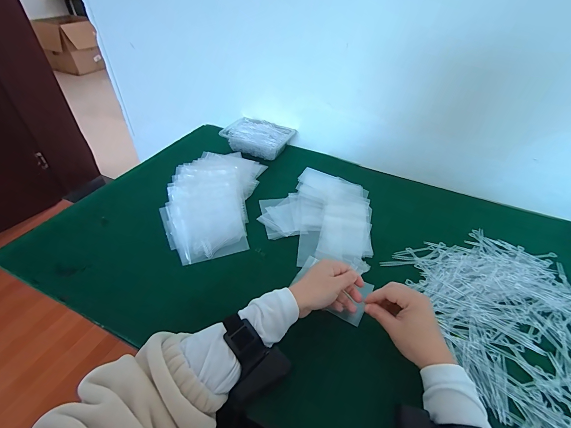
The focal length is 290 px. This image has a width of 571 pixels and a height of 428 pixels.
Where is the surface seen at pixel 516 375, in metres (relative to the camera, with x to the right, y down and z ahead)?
(0.307, 0.215, 0.379)

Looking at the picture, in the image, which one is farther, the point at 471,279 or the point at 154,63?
the point at 154,63

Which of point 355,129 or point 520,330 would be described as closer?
point 520,330

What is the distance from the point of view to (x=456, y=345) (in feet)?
1.337

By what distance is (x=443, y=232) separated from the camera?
2.870ft

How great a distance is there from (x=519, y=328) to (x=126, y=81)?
48.86 inches

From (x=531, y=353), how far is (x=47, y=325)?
1485 millimetres

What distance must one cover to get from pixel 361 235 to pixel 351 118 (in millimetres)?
456

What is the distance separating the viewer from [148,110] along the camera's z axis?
1115 millimetres

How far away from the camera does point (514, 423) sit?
0.341 metres

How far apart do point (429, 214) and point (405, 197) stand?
0.291 ft

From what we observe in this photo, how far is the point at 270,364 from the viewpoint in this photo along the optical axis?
0.483 m

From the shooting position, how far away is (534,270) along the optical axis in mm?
504

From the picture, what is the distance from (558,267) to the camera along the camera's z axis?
1.700 ft

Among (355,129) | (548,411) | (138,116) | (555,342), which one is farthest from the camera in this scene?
(138,116)

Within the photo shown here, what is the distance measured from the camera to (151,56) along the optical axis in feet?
3.158

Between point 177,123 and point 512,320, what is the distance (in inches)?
49.72

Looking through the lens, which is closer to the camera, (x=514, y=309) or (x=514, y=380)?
(x=514, y=380)

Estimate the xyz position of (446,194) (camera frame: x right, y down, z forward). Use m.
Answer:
(0.484, -0.060, 0.860)

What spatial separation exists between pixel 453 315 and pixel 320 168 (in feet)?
1.954

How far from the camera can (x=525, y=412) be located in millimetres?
351

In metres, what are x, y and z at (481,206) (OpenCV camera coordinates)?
(0.557, -0.022, 0.813)

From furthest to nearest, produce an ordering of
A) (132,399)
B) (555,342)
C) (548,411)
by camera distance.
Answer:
1. (555,342)
2. (548,411)
3. (132,399)
